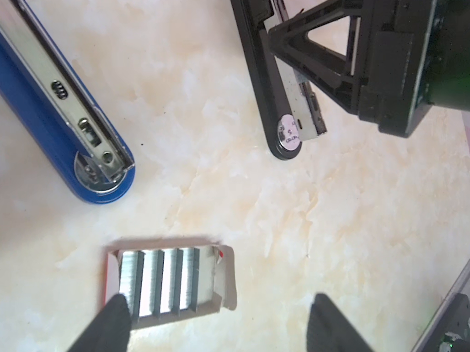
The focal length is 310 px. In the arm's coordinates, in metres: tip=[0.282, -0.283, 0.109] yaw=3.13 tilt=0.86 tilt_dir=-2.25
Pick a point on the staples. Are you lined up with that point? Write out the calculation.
Staples: at (161, 279)
Where the gripper would land, going straight down: (112, 259)
Gap right in the picture ≈ 0.030 m
Gap up in the picture ≈ -0.015 m
Picture right, in the arm's axes = (cos(yaw), sin(yaw)) = (cos(3.13), sin(3.13)) = (-1.000, 0.012)
Picture up, in the arm's axes = (-sin(yaw), cos(yaw)) = (-0.012, -1.000)
Move = gap right · picture right + gap up · picture up = 0.030 · (-1.000, 0.012) + (-0.015) · (-0.012, -1.000) = (-0.030, 0.015) m
New position = tip + move = (0.282, -0.283) + (-0.030, 0.015) = (0.252, -0.268) m
Distance to move = √((-0.030)² + 0.015²) = 0.034 m
Lined up (within 0.02 m)? 0.034 ≥ 0.02, so no
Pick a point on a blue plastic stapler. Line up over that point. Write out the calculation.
Blue plastic stapler: at (13, 43)
Where the gripper would land, going straight down: (112, 259)
Gap right in the picture ≈ -0.056 m
Gap up in the picture ≈ 0.096 m
Picture right, in the arm's axes = (cos(yaw), sin(yaw)) = (cos(3.13), sin(3.13)) = (-1.000, 0.012)
Picture up, in the arm's axes = (-sin(yaw), cos(yaw)) = (-0.012, -1.000)
Move = gap right · picture right + gap up · picture up = -0.056 · (-1.000, 0.012) + 0.096 · (-0.012, -1.000) = (0.055, -0.097) m
New position = tip + move = (0.282, -0.283) + (0.055, -0.097) = (0.337, -0.380) m
Distance to move = √(0.055² + (-0.097)²) = 0.112 m
Lined up to begin with (within 0.02 m)? 0.112 ≥ 0.02, so no
